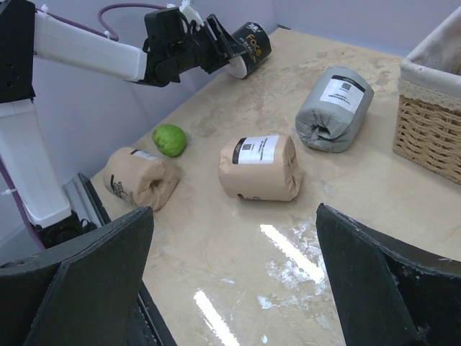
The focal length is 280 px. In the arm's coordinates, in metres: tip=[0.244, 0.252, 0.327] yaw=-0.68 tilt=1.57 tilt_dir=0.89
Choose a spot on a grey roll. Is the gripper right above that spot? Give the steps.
Grey roll: at (335, 108)
Where the gripper would land: (313, 332)
Error right in the picture ~ 0.100 m
Error up in the picture ~ 0.293 m
Picture right, in the arm's axes = (cos(yaw), sin(yaw)) = (cos(-0.68), sin(-0.68)) = (0.778, -0.629)
Picture up, in the arm's axes = (-sin(yaw), cos(yaw)) = (0.629, 0.778)
Move = error right * picture right + error up * picture up = 0.100 * (0.778, -0.629) + 0.293 * (0.629, 0.778) = (0.262, 0.165) m
Goal = tip + move = (0.244, 0.252) + (0.262, 0.165) = (0.506, 0.417) m
Length of the move = sqrt(0.262**2 + 0.165**2) = 0.310 m
Lined up (within 0.02 m)? 0.310 >= 0.02, so no
